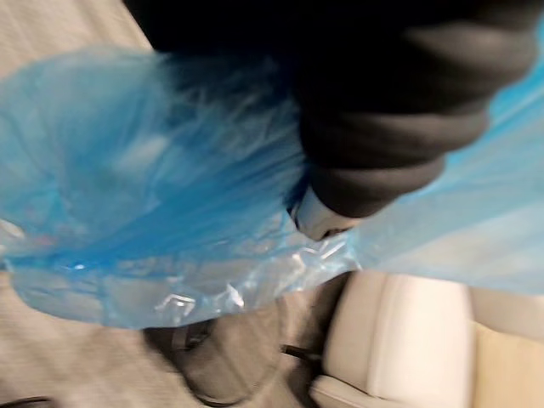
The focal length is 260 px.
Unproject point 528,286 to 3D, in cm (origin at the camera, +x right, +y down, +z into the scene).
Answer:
(11.7, 3.6, 12.1)

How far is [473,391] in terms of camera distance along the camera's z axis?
2.701ft

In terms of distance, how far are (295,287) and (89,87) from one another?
10.2cm

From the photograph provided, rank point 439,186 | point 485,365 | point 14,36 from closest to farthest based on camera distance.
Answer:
point 439,186
point 14,36
point 485,365

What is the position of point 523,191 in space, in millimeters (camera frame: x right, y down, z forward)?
(81, -6, 86)

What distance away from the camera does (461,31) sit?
3.3 cm

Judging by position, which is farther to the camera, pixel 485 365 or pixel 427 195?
pixel 485 365

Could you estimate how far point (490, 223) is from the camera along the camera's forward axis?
100 mm

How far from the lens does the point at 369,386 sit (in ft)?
2.069

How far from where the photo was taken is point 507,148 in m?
0.076

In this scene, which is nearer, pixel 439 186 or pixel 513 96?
pixel 513 96

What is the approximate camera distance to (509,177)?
0.275 feet

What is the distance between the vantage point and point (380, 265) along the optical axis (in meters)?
0.110

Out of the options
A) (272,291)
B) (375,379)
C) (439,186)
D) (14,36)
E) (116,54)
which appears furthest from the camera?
(375,379)

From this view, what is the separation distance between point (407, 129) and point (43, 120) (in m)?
0.094

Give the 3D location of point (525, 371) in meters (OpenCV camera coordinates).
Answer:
(0.785, 0.517, 0.809)

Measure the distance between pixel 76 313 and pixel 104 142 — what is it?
121mm

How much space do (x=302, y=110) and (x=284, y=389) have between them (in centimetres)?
95.2

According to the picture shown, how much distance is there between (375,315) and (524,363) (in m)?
0.567

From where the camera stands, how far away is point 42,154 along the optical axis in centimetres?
7.8

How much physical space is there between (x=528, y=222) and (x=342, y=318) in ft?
2.506

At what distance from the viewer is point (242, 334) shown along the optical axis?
714mm

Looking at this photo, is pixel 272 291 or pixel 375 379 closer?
pixel 272 291
